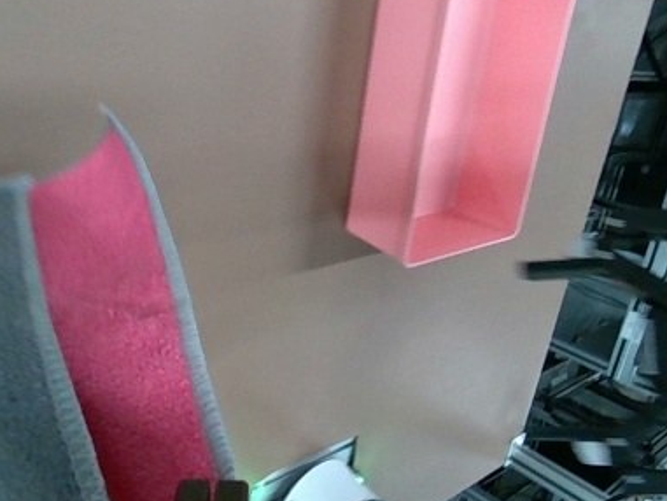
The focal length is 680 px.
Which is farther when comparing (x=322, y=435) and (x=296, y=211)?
(x=322, y=435)

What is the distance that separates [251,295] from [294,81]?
0.24m

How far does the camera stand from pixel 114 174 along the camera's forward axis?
8.63 inches

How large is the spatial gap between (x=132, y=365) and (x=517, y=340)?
4.025 feet

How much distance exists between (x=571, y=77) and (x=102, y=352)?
1.09 meters

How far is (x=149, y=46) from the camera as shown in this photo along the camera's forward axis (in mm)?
569

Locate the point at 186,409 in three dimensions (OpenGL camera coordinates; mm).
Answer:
(-42, -45, -188)

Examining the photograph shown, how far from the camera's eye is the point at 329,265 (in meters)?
0.85

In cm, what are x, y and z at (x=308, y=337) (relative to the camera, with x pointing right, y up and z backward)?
(-3.3, -11.0, -86.5)

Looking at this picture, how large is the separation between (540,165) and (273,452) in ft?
2.11

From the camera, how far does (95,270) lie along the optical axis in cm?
20.5

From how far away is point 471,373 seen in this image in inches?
49.29

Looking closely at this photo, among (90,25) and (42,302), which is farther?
(90,25)

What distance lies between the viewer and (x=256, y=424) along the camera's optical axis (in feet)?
2.79

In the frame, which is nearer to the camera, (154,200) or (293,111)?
(154,200)

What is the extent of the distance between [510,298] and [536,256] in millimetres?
92

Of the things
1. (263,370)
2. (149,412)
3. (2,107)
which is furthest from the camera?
(263,370)

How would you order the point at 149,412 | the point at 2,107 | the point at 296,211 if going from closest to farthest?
the point at 149,412 < the point at 2,107 < the point at 296,211

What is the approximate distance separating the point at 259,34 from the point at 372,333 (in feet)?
1.54

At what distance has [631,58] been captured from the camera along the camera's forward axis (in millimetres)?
1272

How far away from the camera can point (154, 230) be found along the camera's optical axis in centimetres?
21.2

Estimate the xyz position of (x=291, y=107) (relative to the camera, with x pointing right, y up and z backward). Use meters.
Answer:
(-0.045, 0.149, -0.714)

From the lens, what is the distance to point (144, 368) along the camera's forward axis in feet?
0.63
